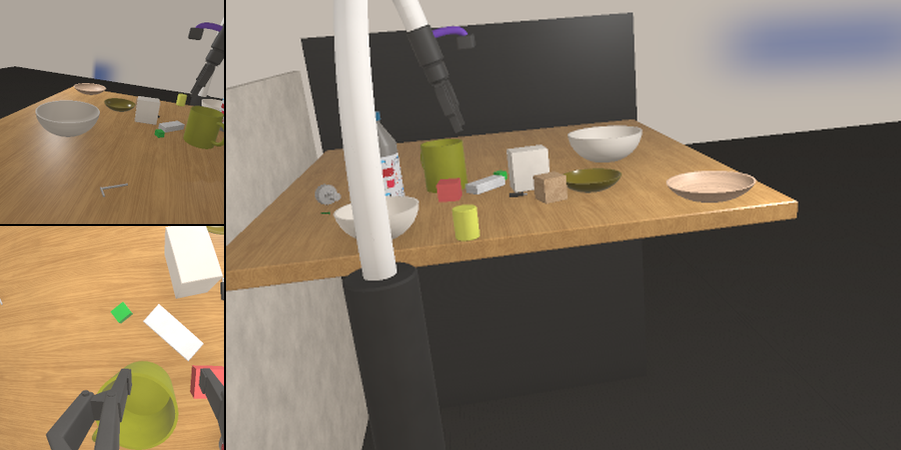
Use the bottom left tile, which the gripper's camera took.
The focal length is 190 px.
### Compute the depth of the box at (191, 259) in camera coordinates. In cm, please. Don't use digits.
Seventeen centimetres

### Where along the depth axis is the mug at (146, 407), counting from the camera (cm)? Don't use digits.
Twenty-five centimetres

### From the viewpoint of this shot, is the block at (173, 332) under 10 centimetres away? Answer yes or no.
No

